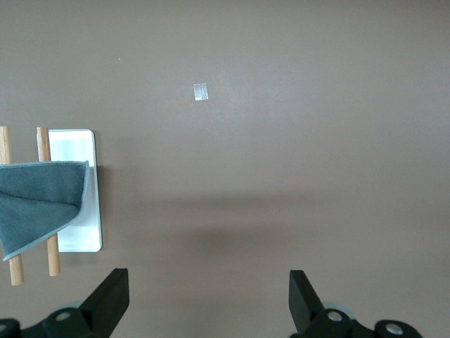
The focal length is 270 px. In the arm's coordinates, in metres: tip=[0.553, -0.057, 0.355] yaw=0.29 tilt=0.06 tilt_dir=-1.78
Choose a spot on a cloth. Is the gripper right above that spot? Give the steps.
Cloth: pixel (43, 193)
Going straight down, the gripper lands at: (227, 177)
Gap right in the picture ≈ -0.286 m
Gap up in the picture ≈ -0.005 m
Picture right, in the arm's axes = (cos(yaw), sin(yaw)) = (cos(0.29), sin(0.29)) = (0.958, 0.286)
Picture up, in the arm's axes = (-sin(yaw), cos(yaw)) = (-0.286, 0.958)
Move = gap right · picture right + gap up · picture up = -0.286 · (0.958, 0.286) + (-0.005) · (-0.286, 0.958) = (-0.273, -0.087) m
New position = tip + move = (0.553, -0.057) + (-0.273, -0.087) = (0.280, -0.144) m
Distance to move = √((-0.273)² + (-0.087)²) = 0.287 m
Lined up (within 0.02 m)? 0.287 ≥ 0.02, so no
